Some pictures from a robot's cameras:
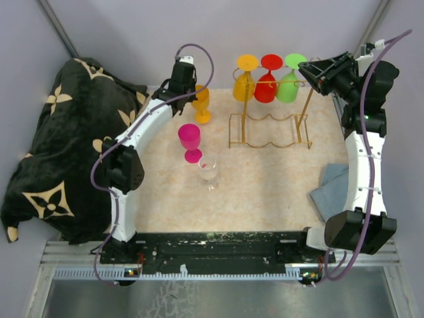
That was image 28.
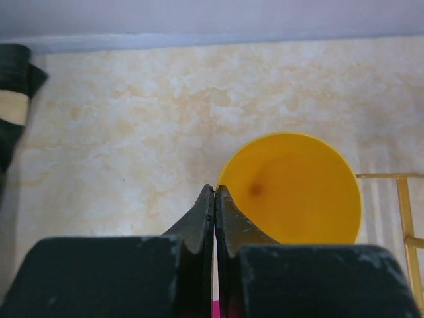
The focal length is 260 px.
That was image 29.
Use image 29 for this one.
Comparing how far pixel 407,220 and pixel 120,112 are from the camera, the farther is pixel 120,112.
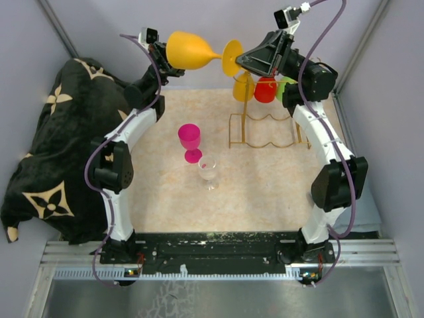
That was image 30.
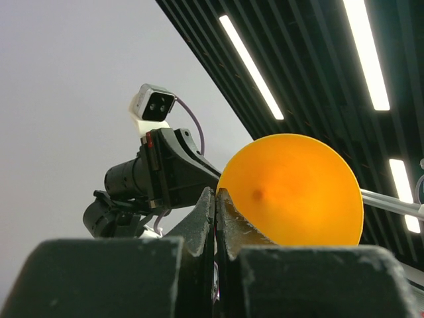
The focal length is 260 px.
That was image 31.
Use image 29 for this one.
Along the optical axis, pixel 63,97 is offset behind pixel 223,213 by 25.8 centimeters.
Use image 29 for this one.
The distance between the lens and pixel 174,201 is 33.6 centimeters.
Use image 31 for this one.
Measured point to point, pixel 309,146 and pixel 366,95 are 218.4 centimeters apart.
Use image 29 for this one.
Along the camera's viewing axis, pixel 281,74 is 36.2 centimeters out.
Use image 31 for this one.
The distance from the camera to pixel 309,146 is 15.4 centimeters.
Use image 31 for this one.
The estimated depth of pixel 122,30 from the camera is 70.7 centimeters.
